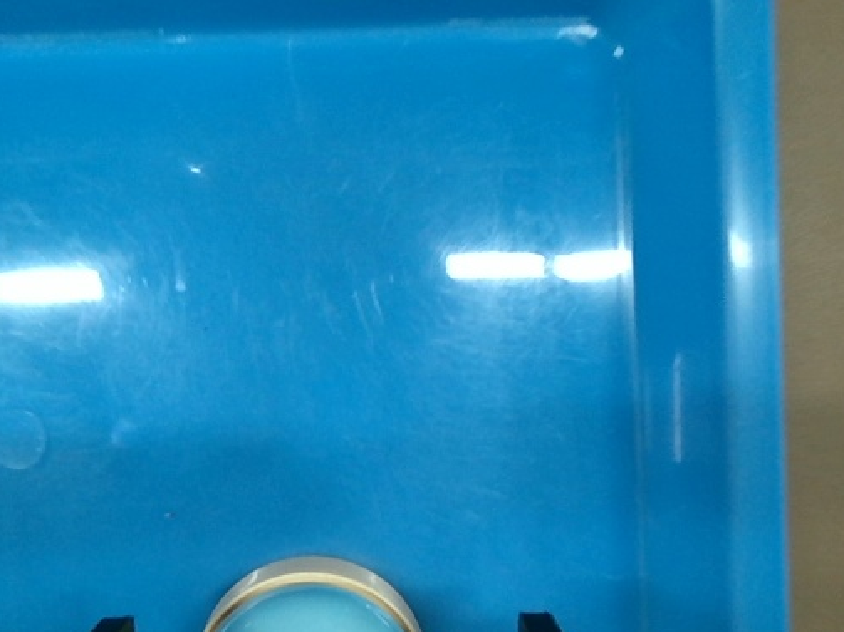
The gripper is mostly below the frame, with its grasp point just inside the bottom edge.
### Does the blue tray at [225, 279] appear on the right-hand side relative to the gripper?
No.

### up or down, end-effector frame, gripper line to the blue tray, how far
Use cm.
Up: 8.8 centimetres.

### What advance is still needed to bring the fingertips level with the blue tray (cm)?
2.2 centimetres.

